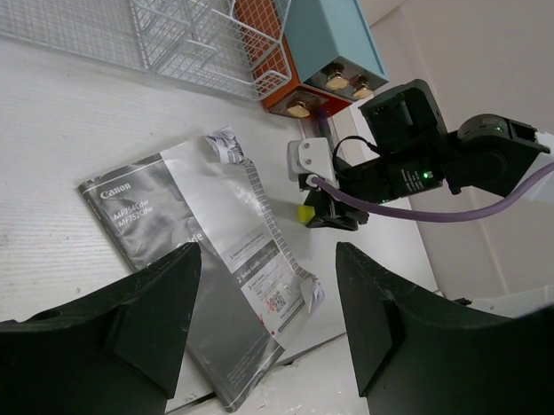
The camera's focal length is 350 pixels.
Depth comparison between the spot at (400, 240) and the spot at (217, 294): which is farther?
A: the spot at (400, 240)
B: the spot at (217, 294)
A
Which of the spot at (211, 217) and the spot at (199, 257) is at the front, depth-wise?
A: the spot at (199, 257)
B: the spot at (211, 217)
A
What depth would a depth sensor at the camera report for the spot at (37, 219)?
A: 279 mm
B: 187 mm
A
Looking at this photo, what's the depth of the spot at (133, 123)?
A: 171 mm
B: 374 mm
B
